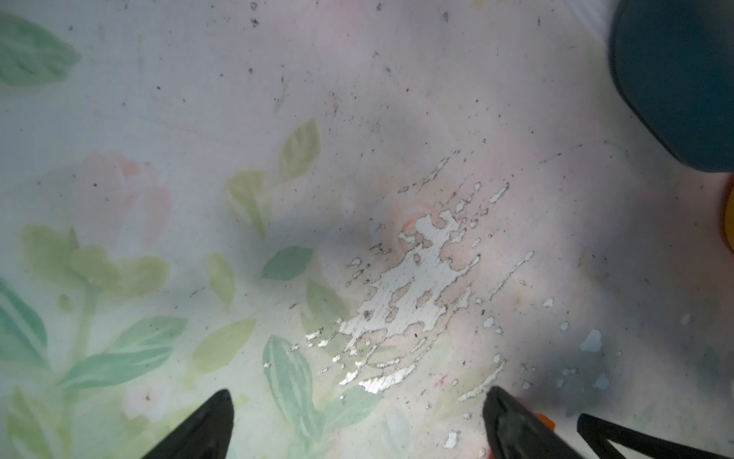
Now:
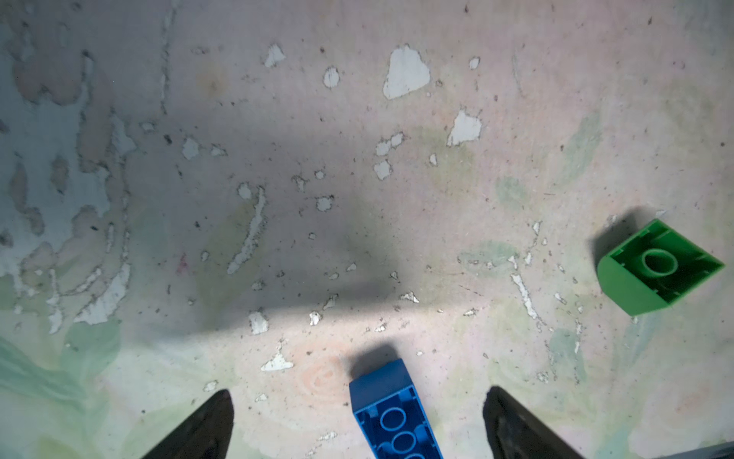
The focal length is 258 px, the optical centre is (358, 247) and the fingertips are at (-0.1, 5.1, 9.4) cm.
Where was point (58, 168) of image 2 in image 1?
[425, 295]
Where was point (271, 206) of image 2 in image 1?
[503, 373]
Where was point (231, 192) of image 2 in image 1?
[490, 355]
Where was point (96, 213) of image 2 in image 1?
[423, 328]
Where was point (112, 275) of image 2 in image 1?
[402, 366]
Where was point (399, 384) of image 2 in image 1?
out of view
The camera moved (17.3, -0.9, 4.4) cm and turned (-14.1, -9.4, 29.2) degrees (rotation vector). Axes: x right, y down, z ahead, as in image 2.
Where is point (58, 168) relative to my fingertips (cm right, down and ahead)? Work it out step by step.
Same point in image 1: (425, 295)
Lens distortion: small
Corrected for the turn = (425, 295) rotated by (14.1, 9.4, -29.2) degrees = (471, 182)
Shift in x = 471 - 58 = 413 px
Pixels from centre = 471 - 358 = 113 px
Depth = (focal length × move right - pixels from centre × move ahead) / shift = (258 × 17.3 - 113 × 4.4) / 413 = (4463.4 - 497.2) / 413 = 3966.2 / 413 = 9.6 cm
Right of the camera = (x - centre x) × depth / focal length = (58 - 358) × 9.6 / 258 = -11.2 cm
Down from the camera = (y - centre y) × depth / focal length = (168 - 247) × 9.6 / 258 = -2.9 cm
From the fingertips = (right, down, depth) - fingertips = (-11.2, -2.9, 9.6) - (-0.1, 5.1, 9.4) = (-11.1, -8.0, 0.2) cm
Would closing now pinch that exact spot? no
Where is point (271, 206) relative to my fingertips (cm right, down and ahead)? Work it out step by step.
Same point in image 1: (503, 373)
Lens distortion: small
Corrected for the turn = (503, 373) rotated by (14.1, 9.4, -29.2) degrees = (586, 214)
Shift in x = 586 - 271 = 315 px
Pixels from centre = 586 - 358 = 228 px
Depth = (focal length × move right - pixels from centre × move ahead) / shift = (258 × 17.3 - 228 × 4.4) / 315 = (4463.4 - 1003.2) / 315 = 3460.2 / 315 = 11.0 cm
Right of the camera = (x - centre x) × depth / focal length = (271 - 358) × 11.0 / 258 = -3.7 cm
Down from the camera = (y - centre y) × depth / focal length = (206 - 247) × 11.0 / 258 = -1.7 cm
From the fingertips = (right, down, depth) - fingertips = (-3.7, -1.7, 11.0) - (-0.1, 5.1, 9.4) = (-3.6, -6.8, 1.6) cm
Would closing now pinch that exact spot? no
